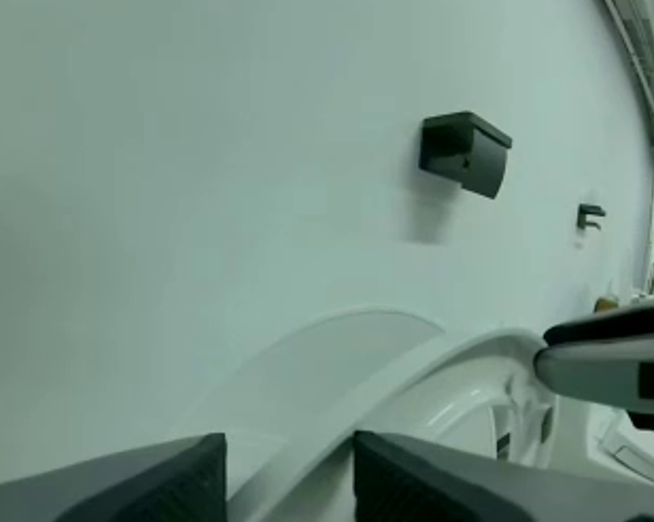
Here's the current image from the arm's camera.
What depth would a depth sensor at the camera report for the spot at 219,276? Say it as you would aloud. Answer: forty-one centimetres
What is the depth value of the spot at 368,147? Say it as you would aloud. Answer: fifty-two centimetres
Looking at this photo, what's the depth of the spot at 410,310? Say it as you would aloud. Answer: sixty-five centimetres
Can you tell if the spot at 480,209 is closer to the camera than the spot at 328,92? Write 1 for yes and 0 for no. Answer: 0
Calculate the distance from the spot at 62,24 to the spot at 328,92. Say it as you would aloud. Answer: thirty-seven centimetres
